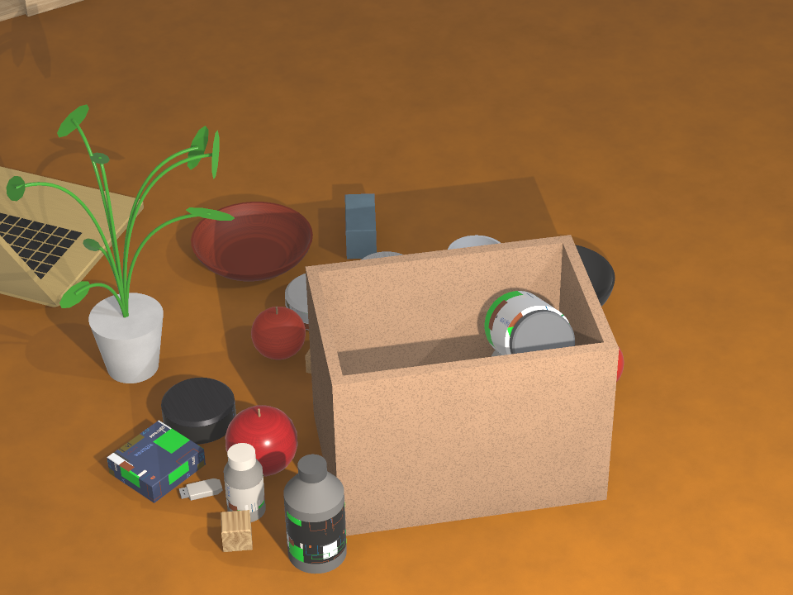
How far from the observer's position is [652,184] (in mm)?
2483

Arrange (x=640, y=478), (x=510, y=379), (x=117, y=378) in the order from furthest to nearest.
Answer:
(x=117, y=378)
(x=640, y=478)
(x=510, y=379)

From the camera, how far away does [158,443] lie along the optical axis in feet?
6.748

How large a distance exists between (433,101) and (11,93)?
24.64 inches

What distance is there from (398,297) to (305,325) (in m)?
0.247

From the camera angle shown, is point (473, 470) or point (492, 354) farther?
point (492, 354)

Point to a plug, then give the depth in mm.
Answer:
[201,489], 2024 mm

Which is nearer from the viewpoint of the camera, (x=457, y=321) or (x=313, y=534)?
(x=313, y=534)

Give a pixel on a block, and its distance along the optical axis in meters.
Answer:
(360, 226), 2.341 meters

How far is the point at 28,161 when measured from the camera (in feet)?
8.360

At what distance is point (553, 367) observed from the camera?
1876 mm

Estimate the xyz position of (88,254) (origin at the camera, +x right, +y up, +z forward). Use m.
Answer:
(-0.400, 0.056, 2.359)

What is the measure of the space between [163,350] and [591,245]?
0.578 metres

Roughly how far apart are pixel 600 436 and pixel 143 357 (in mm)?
562

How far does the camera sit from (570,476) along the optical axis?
1981mm

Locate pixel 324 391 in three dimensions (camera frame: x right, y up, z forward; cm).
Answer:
(-7.7, -10.0, 194.4)

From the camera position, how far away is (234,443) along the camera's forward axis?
2.012 m

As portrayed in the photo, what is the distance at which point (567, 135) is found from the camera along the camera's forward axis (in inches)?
101.54

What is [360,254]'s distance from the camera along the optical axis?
2.357 meters
